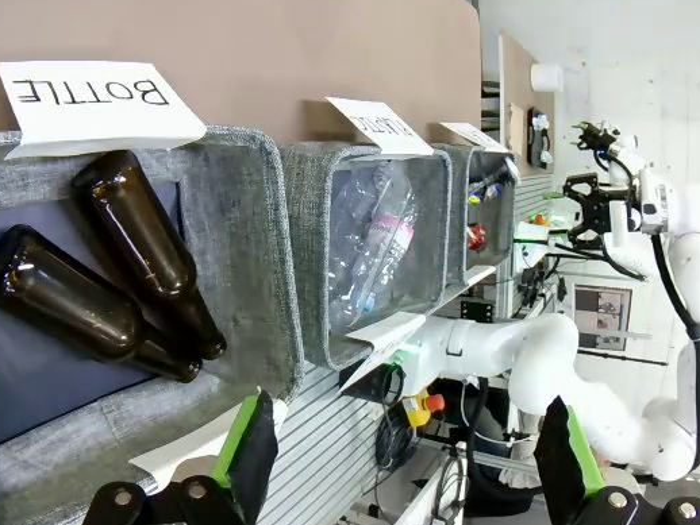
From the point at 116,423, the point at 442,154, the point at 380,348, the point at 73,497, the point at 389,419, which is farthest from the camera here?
the point at 389,419

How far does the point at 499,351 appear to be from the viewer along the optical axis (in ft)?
2.998

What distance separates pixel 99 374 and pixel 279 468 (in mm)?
509

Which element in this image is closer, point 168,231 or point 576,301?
point 168,231

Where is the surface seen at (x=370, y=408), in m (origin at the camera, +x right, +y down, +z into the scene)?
(0.044, 0.317, 1.032)

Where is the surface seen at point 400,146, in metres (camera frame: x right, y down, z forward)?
(0.055, -0.129, 0.532)

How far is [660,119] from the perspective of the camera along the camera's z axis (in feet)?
9.305

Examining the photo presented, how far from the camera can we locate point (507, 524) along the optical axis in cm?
305.4

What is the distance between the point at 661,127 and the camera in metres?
2.845

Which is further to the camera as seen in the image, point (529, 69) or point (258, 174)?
point (529, 69)

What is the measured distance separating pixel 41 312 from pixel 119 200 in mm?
92

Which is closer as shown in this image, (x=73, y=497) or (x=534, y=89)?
(x=73, y=497)

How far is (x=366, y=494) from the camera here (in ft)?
3.478

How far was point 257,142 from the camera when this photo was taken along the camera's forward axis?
0.366 m

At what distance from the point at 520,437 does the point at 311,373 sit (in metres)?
1.755

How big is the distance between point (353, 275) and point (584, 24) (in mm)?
3337

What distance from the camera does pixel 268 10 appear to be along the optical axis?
18.56 inches

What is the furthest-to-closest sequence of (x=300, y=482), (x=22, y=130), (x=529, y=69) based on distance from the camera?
1. (x=529, y=69)
2. (x=300, y=482)
3. (x=22, y=130)

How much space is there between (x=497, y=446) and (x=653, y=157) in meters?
2.287

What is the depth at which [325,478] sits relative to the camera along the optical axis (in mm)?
904

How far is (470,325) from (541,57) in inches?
118.79

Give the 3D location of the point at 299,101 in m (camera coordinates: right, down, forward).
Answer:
(-0.058, -0.182, 0.533)

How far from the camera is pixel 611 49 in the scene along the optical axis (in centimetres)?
290.4
